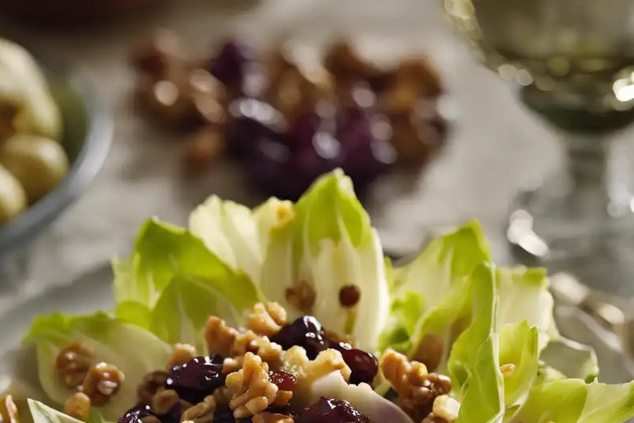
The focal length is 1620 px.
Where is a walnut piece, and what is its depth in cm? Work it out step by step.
Pixel: (251, 387)
Opposite edges: (247, 417), (255, 354)
Apparent span = √((255 - 247)² + (417 - 354)²) = 64 px
True span ≈ 1.8 cm
Depth = focal length · true span / apparent span = 1620 · 1.8 / 64 = 45.6 cm
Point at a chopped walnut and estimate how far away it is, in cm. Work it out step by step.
Pixel: (413, 383)
Opposite edges: (383, 354), (433, 402)
Apparent span = √((433 - 383)² + (402 - 354)²) = 69 px
True span ≈ 2.1 cm
Depth = focal length · true span / apparent span = 1620 · 2.1 / 69 = 49.3 cm
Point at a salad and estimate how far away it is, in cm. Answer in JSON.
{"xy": [304, 407], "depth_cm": 47.7}
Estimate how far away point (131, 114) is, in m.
0.789
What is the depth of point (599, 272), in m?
0.664
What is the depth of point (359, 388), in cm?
47.3
